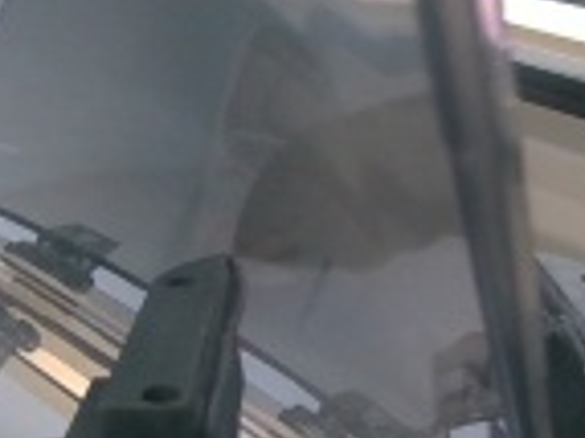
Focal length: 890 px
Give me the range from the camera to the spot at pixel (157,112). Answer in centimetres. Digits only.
12.5
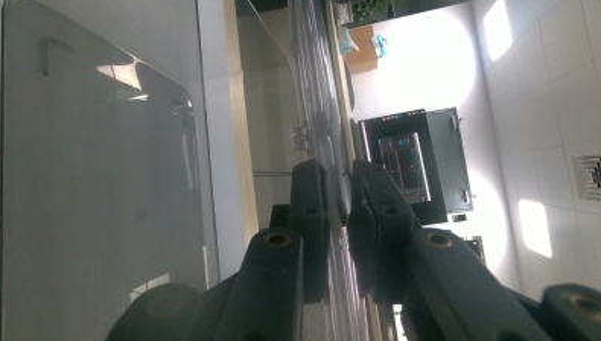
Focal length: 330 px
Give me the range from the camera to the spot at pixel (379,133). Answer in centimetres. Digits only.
176.1
